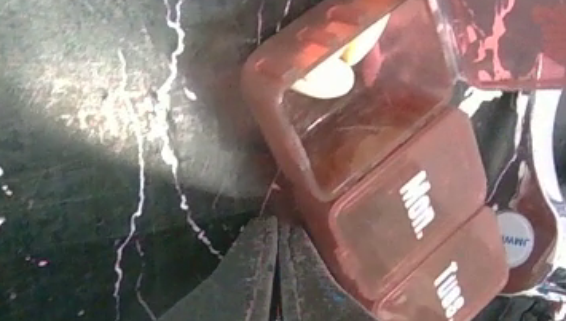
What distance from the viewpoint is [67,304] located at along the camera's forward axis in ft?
0.420

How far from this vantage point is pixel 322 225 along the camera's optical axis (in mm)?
135

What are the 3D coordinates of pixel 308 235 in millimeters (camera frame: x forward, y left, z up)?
(139, -5, -15)

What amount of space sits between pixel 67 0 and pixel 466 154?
86 mm

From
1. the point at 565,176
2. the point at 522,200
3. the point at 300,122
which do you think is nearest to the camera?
the point at 300,122

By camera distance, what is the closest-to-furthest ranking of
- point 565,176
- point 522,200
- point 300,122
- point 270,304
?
point 270,304
point 300,122
point 522,200
point 565,176

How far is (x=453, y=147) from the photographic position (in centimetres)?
14.5

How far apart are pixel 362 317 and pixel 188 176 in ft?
0.179

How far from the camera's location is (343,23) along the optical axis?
0.423 ft

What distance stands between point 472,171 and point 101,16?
0.278ft

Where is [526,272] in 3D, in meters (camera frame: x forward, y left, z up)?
(0.177, -0.063, -0.029)

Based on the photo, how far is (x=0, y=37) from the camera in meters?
0.109

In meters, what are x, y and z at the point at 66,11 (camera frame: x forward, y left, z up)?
(0.113, 0.036, 0.024)

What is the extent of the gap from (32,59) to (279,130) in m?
0.044

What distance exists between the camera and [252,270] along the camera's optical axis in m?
0.113

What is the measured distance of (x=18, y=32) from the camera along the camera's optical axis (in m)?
0.110

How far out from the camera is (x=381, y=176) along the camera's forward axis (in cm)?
13.6

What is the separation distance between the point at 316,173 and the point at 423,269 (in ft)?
0.125

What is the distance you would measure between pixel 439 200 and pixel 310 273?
4.7 centimetres

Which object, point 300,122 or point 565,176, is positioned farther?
point 565,176

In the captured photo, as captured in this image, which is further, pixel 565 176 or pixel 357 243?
pixel 565 176

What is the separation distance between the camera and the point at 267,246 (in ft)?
0.420

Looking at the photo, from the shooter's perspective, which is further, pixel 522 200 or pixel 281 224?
pixel 522 200
